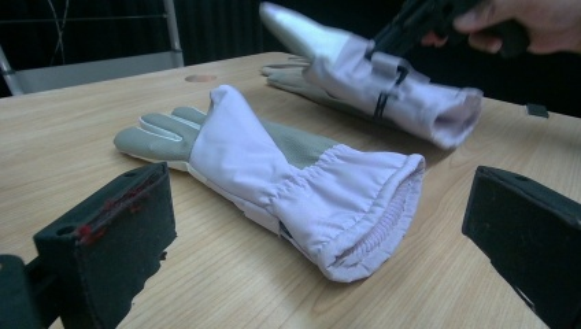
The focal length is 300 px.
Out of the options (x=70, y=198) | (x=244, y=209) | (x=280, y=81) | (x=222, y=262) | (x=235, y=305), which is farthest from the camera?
(x=280, y=81)

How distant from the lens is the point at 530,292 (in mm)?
68

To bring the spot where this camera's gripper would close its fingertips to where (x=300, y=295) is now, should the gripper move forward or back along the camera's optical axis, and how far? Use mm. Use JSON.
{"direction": "forward", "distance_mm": 35}

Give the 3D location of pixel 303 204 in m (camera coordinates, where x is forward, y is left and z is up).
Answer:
(0.163, -0.007, -0.022)

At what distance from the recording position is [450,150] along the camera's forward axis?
0.942 ft

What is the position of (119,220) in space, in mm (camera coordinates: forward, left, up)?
(63, 37, -12)

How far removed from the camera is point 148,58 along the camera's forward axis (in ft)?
3.270

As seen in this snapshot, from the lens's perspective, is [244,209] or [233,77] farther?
[233,77]

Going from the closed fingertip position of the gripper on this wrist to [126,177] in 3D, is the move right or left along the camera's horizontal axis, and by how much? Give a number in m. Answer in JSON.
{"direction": "left", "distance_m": 0.051}

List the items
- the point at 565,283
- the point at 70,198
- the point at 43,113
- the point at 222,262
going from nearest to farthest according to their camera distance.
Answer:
the point at 565,283 < the point at 222,262 < the point at 70,198 < the point at 43,113

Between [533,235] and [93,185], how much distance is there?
0.838 feet

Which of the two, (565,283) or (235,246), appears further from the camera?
(235,246)

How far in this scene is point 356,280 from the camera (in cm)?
15.7

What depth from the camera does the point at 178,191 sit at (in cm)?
21.9

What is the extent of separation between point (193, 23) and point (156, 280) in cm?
110.2

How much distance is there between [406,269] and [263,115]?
236mm

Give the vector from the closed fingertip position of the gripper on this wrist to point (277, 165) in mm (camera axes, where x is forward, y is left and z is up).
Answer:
(74, 18, 7)

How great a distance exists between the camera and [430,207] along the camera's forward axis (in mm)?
211

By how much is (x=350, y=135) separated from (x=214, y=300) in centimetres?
21.5

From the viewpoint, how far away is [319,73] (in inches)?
11.57

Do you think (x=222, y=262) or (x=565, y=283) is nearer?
(x=565, y=283)

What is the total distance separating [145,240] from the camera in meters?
0.073

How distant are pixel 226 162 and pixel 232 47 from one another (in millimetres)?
1083

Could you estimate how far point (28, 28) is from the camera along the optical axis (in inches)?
33.07

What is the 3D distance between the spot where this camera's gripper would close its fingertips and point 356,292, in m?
0.073

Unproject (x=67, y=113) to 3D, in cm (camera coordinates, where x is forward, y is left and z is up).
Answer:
(34.4, 26.0, 6.0)

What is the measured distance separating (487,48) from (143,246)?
0.350 metres
